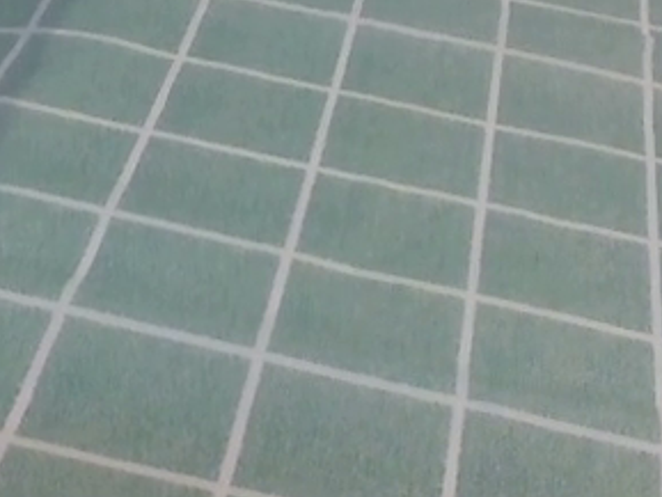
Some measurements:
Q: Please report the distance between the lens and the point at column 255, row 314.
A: 34.6 centimeters
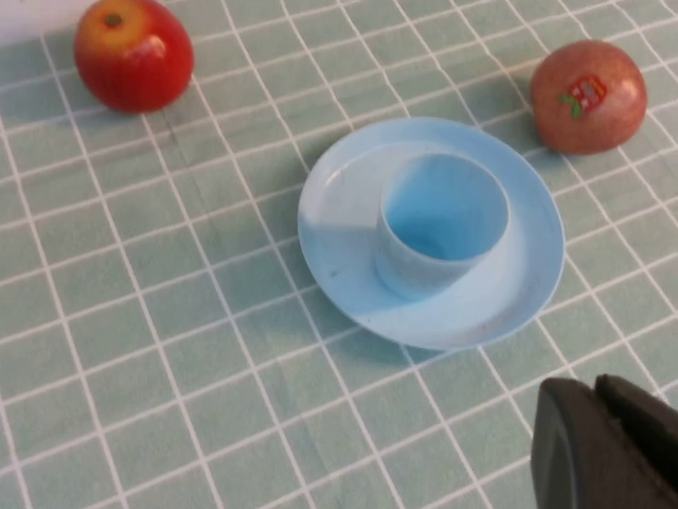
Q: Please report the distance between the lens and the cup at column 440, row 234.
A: 44.7 centimeters
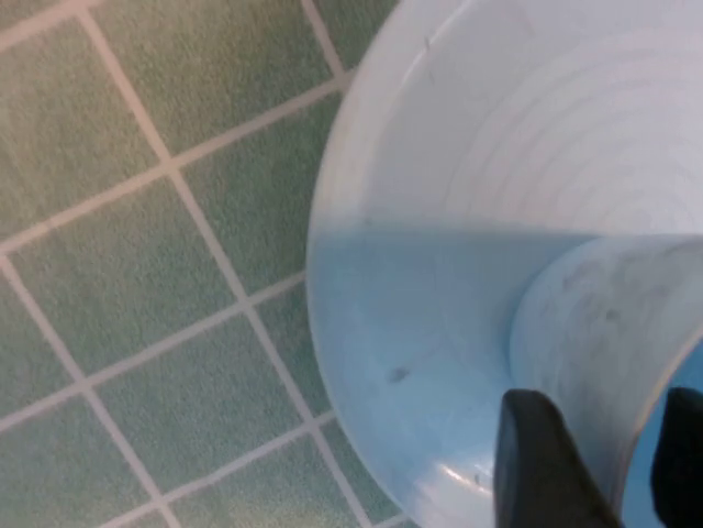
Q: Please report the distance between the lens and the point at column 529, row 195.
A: 19.3 centimeters
